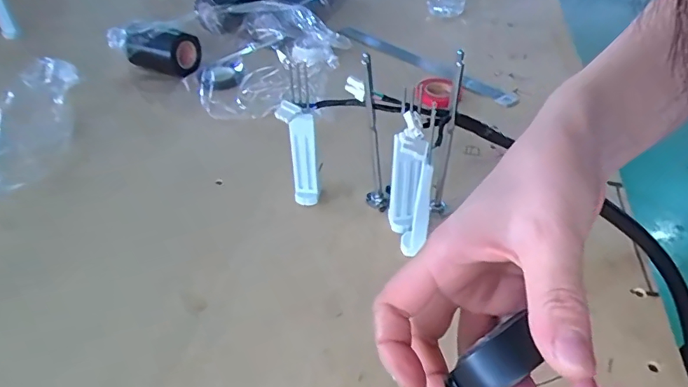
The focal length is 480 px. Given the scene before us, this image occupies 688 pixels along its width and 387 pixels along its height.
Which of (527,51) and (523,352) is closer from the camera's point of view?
(523,352)

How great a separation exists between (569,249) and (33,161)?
54.4 cm

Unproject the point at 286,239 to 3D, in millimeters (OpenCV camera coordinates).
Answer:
(-53, 42, 440)

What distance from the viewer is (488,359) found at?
0.190m

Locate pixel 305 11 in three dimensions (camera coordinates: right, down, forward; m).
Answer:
(-0.044, -0.209, 0.547)

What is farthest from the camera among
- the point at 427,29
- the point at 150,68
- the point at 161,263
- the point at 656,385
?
the point at 427,29

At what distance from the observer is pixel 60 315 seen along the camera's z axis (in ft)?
1.324

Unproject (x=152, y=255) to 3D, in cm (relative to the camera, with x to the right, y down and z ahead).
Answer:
(-17.9, 5.8, 44.5)

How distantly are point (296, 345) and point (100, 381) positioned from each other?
14.0 centimetres

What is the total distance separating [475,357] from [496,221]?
0.194ft

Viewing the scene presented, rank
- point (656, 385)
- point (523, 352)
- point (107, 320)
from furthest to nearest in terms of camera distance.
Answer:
point (107, 320) > point (656, 385) > point (523, 352)

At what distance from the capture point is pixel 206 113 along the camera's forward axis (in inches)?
23.71

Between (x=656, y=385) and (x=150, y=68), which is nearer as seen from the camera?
(x=656, y=385)

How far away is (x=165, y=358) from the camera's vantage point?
343mm

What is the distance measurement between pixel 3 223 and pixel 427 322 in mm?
428

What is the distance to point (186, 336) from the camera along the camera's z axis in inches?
14.05

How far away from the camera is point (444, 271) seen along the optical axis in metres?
0.222

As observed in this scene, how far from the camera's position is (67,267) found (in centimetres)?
44.1

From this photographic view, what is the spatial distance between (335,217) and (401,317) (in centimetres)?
23.0

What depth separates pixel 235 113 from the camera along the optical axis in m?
0.591

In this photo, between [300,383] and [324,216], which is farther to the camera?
[324,216]

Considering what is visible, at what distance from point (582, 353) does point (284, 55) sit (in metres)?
0.526

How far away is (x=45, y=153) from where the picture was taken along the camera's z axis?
536mm
